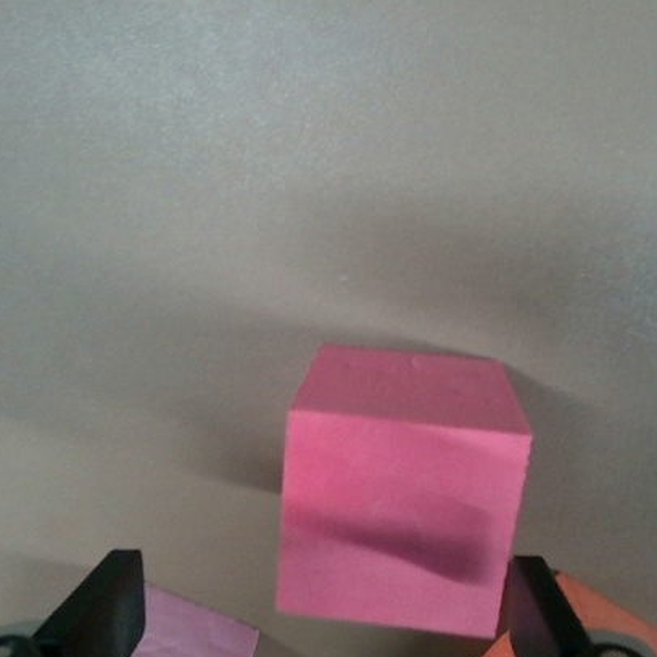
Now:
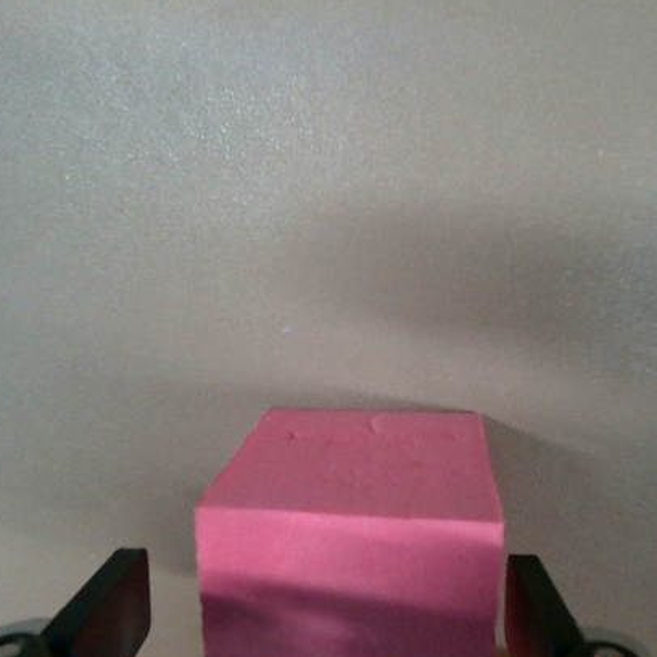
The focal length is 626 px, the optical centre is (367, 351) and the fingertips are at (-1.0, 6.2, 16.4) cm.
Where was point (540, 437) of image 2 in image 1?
[547, 384]
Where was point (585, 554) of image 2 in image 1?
[573, 484]
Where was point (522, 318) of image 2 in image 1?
[542, 284]
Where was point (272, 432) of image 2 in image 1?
[331, 362]
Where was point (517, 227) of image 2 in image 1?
[546, 208]
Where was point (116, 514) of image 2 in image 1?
[177, 426]
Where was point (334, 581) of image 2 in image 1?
[394, 472]
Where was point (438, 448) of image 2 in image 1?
[471, 382]
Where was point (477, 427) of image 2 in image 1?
[499, 370]
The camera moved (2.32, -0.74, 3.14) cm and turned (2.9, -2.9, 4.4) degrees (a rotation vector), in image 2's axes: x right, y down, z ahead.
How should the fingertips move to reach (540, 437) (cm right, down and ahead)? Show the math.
Match in image 1: (547, 384)
Lens distortion: small
Corrected for the turn = (547, 384) rotated by (-2.9, 2.9, -4.4) degrees = (586, 401)
Parallax in x = 586 - 540 = 46 px
Pixels from centre = 586 - 367 = 219 px
Depth = (focal length · move right - pixels from centre · move ahead) / parallax = (626 · 2.32 - 219 · 3.14) / 46 = (1452.32 - 687.66) / 46 = 764.66 / 46 = 16.6 cm
Right of the camera = (x - centre x) · depth / focal length = (540 - 367) · 16.6 / 626 = 4.6 cm
Down from the camera = (y - centre y) · depth / focal length = (437 - 351) · 16.6 / 626 = 2.3 cm
Offset = (right, down, depth) - fingertips = (4.6, 2.3, 16.6) - (-1.0, 6.2, 16.4) = (5.6, -3.9, 0.2) cm
Is that point where the fingertips would close? no
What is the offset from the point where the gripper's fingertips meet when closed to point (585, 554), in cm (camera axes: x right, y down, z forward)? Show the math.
Match in image 1: (573, 484)
Lens distortion: small
Corrected for the turn = (573, 484) rotated by (-2.9, 2.9, -4.4) degrees = (623, 502)
Parallax in y = 502 - 554 = -52 px
Pixels from centre = 502 - 351 = 151 px
Depth = (focal length · move down - pixels from centre · move ahead) / parallax = (626 · (-0.74) - 151 · 3.14) / (-52) = (-463.24 - 474.14) / (-52) = -937.38 / (-52) = 18.0 cm
Right of the camera = (x - centre x) · depth / focal length = (585 - 367) · 18.0 / 626 = 6.3 cm
Down from the camera = (y - centre y) · depth / focal length = (554 - 351) · 18.0 / 626 = 5.8 cm
Offset = (right, down, depth) - fingertips = (6.3, 5.8, 18.0) - (-1.0, 6.2, 16.4) = (7.3, -0.4, 1.6) cm
Is that point where the fingertips would close? no
